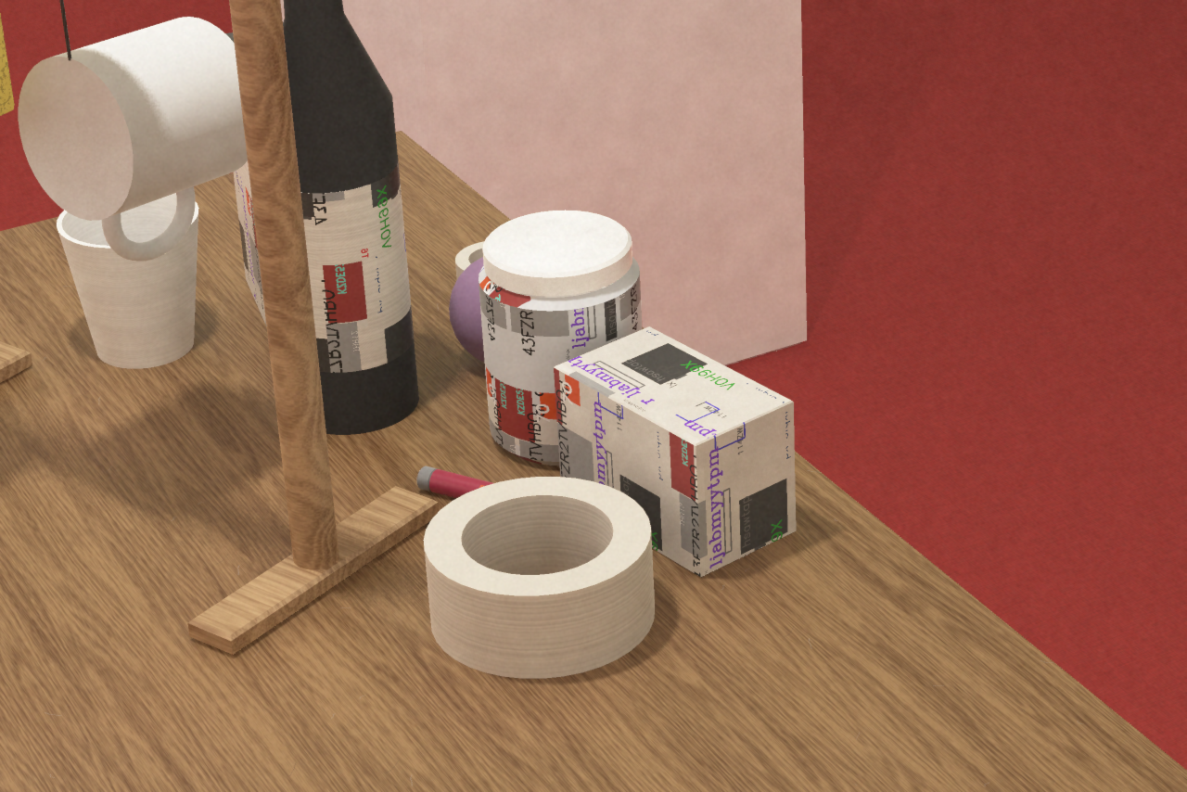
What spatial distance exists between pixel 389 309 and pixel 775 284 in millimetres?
1492

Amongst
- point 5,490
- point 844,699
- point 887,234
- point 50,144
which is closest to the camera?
point 844,699

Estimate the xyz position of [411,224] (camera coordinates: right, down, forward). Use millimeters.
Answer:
(-117, -110, 1931)

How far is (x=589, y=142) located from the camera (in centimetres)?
294.6

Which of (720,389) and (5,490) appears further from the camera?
(5,490)

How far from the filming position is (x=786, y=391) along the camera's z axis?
3.092m

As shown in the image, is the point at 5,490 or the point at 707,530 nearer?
the point at 707,530

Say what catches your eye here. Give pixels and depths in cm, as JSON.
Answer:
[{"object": "jar", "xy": [549, 315], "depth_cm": 160.0}]

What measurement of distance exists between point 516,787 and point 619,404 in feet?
0.789

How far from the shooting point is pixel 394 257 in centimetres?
166.1

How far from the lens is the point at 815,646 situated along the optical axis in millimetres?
1483

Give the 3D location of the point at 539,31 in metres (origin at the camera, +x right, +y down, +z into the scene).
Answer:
(-0.052, -0.347, 2.867)

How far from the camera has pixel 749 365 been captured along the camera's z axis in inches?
123.83

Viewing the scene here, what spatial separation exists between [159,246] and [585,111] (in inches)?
53.94

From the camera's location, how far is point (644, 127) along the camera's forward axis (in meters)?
2.970

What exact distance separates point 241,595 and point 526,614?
0.540 ft

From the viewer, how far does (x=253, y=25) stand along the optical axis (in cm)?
140.2

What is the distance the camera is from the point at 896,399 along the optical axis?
10.063 feet
